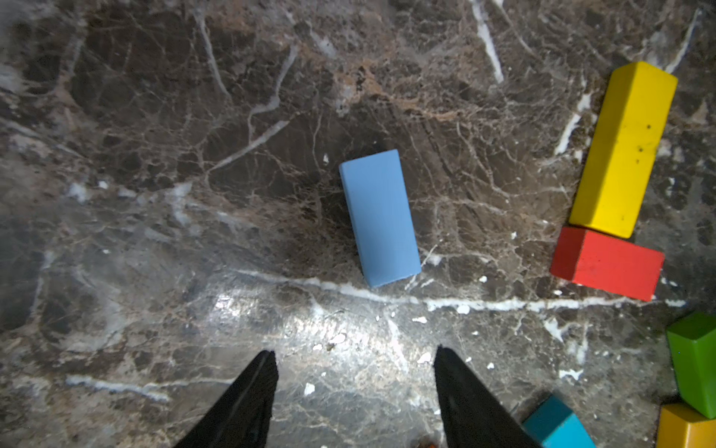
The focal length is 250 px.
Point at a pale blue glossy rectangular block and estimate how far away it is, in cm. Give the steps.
Location: (380, 218)
Opposite edges: (367, 156), (394, 281)
Span in pixels = √((394 − 367)² + (281 − 156)²) = 128 px
Actual span ≈ 6.0 cm
Depth = focal length × actual span / span in pixels = 250 × 6.0 / 128 = 11.7 cm
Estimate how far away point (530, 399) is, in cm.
16.4
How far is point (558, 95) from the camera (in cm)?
14.9
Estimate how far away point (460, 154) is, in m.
0.14
